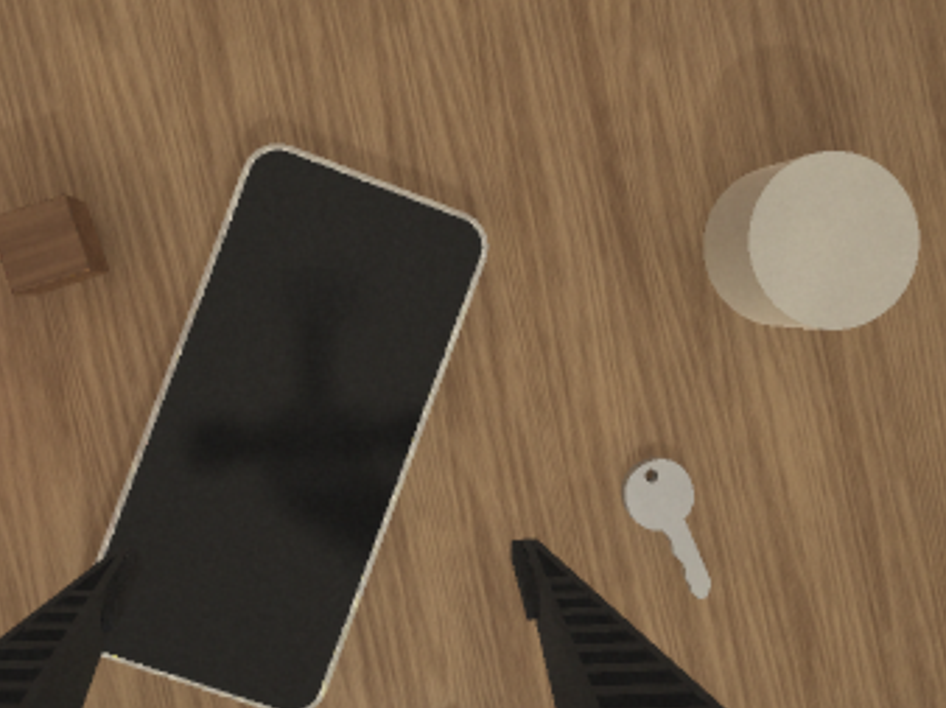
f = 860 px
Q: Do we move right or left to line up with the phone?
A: Left.
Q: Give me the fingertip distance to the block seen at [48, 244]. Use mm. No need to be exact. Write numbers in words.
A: One hundred seventeen millimetres.
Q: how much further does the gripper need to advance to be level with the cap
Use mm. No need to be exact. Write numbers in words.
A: Eighty-seven millimetres.
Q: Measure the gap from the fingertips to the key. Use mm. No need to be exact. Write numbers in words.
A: One hundred thirty-five millimetres.
